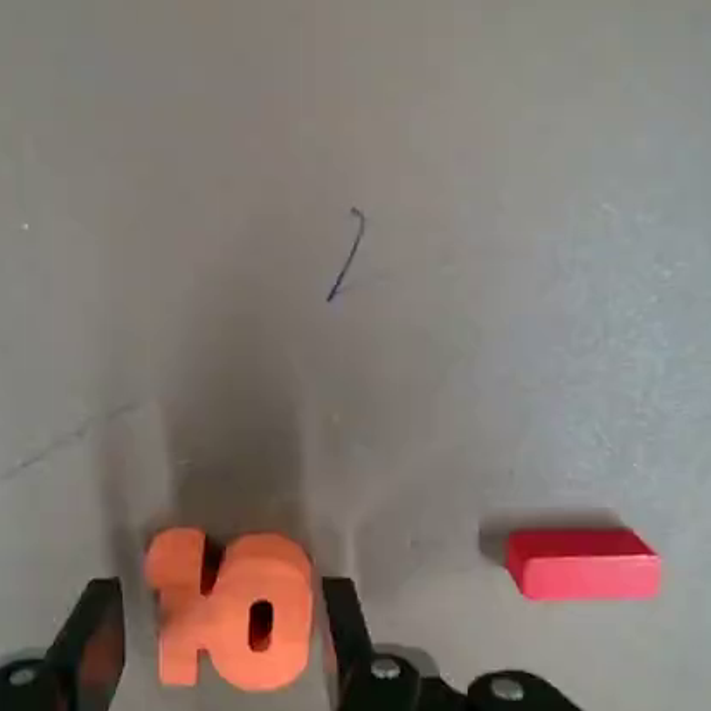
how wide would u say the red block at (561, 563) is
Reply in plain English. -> For the red block at (561, 563), the width is 0.016 m.
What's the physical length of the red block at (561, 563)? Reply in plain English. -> Along its longest axis, the red block at (561, 563) measures 0.034 m.
